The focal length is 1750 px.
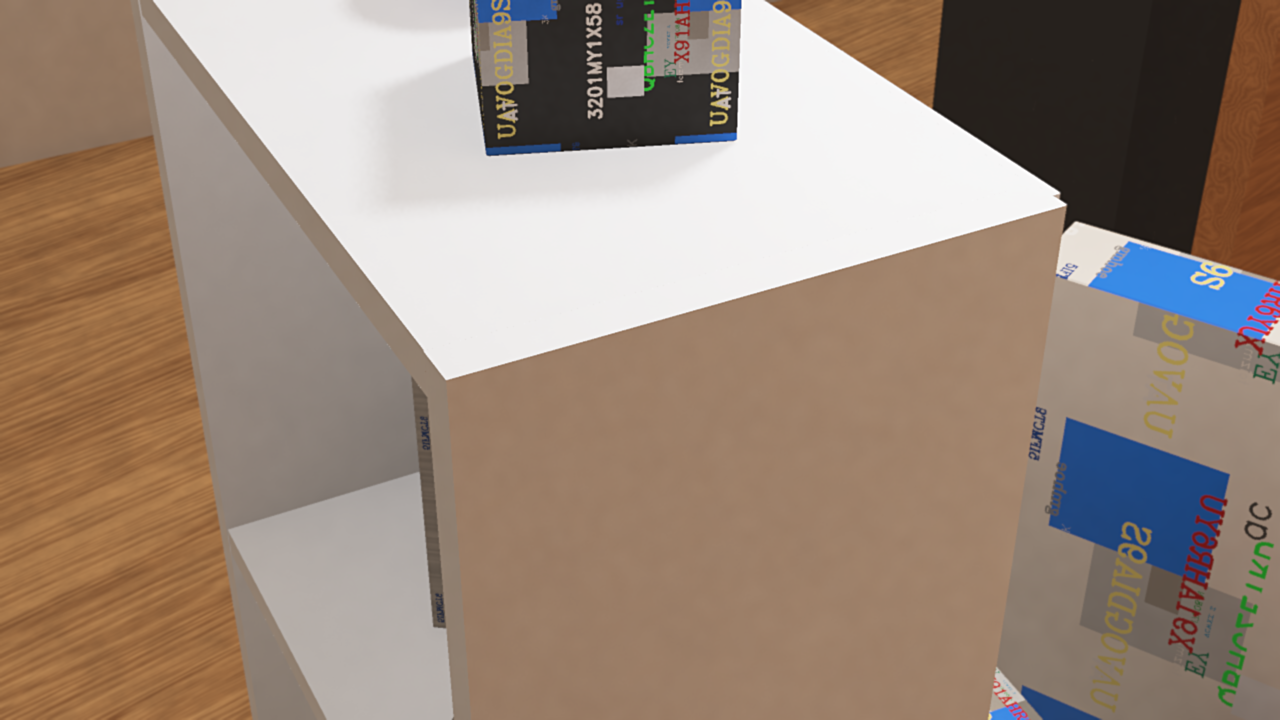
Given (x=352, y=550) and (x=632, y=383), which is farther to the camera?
(x=352, y=550)

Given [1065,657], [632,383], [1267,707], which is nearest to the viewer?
[632,383]

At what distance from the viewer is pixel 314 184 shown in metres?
0.49

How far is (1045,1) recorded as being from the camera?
84.44 inches

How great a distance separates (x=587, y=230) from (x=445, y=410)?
7.8 cm

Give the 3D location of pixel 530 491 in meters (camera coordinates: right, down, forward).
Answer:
(-0.027, 0.033, 0.437)

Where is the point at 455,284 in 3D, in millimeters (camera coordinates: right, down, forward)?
(-47, -19, 444)

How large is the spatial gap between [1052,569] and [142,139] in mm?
2863

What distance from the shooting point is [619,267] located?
451 mm

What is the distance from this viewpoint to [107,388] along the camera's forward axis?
2.74m

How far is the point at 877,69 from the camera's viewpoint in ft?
12.31

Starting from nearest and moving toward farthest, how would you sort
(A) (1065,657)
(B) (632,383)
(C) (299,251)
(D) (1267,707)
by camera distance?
(B) (632,383)
(C) (299,251)
(D) (1267,707)
(A) (1065,657)

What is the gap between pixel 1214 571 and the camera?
2.880 ft

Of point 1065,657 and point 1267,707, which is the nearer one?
point 1267,707

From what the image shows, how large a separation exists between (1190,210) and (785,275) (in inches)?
78.72

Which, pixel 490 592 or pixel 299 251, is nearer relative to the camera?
pixel 490 592

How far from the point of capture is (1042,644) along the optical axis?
96.6 centimetres

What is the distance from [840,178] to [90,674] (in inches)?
75.90

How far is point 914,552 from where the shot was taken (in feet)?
1.71

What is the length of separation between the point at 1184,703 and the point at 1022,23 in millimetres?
1406

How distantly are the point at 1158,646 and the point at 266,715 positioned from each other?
459mm

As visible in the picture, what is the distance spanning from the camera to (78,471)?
2564mm

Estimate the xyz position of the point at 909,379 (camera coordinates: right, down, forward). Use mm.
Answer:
(74, 5, 483)
